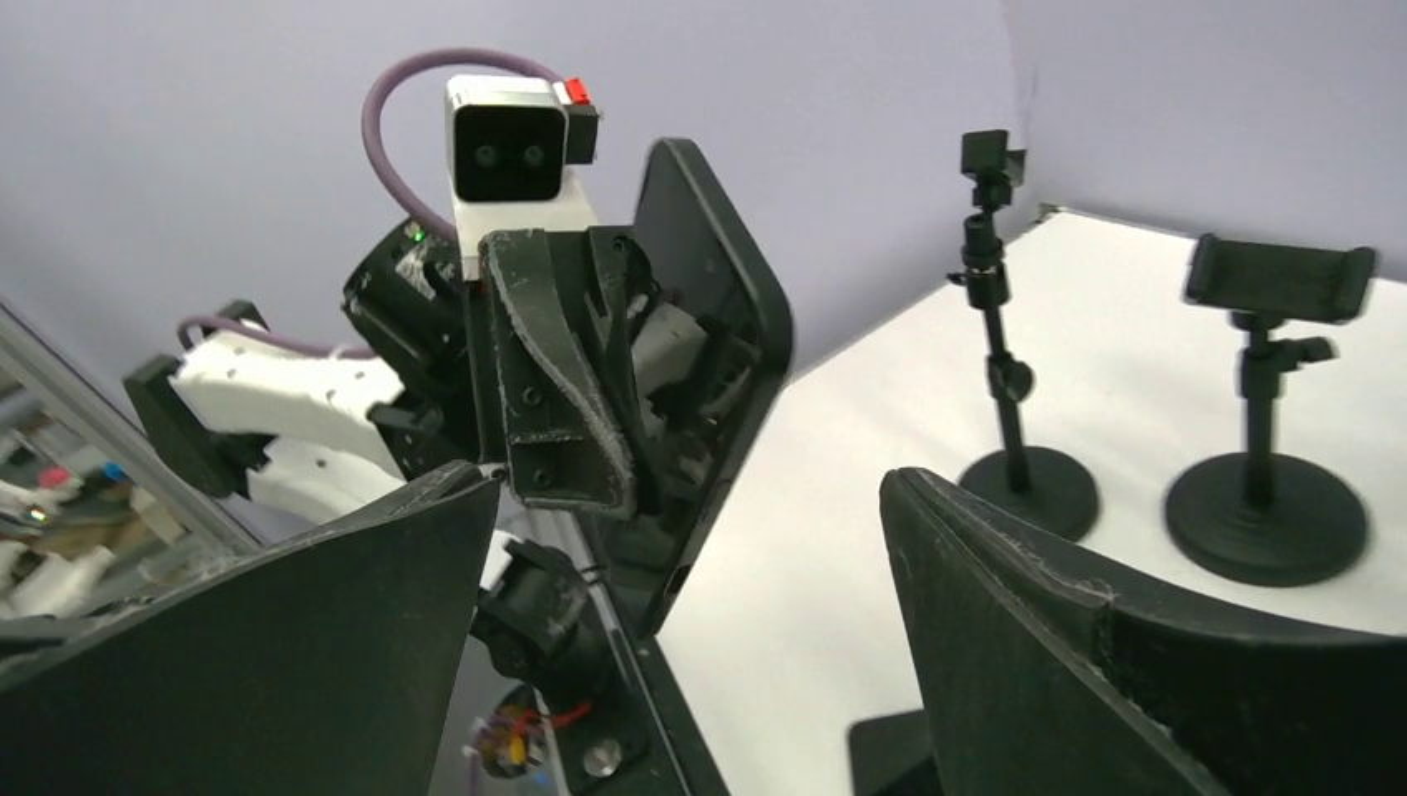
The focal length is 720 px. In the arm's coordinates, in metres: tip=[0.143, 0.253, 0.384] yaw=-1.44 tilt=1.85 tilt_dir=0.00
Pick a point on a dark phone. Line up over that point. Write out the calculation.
Dark phone: pixel (710, 269)
Spot straight below the gripper: below the picture
Offset right in the picture ≈ 0.021 m
Offset up in the picture ≈ 0.017 m
Picture right, in the arm's axes = (cos(yaw), sin(yaw)) = (cos(-1.44), sin(-1.44)) = (0.130, -0.991)
Picture up, in the arm's axes = (-sin(yaw), cos(yaw)) = (0.991, 0.130)
Move = offset right · picture right + offset up · picture up = 0.021 · (0.130, -0.991) + 0.017 · (0.991, 0.130) = (0.020, -0.019) m
Target = tip + move = (0.143, 0.253) + (0.020, -0.019) = (0.163, 0.234) m
Length of the move = √(0.020² + (-0.019)²) = 0.028 m
Lined up before the move (within 0.02 m)? 0.028 ≥ 0.02, so no
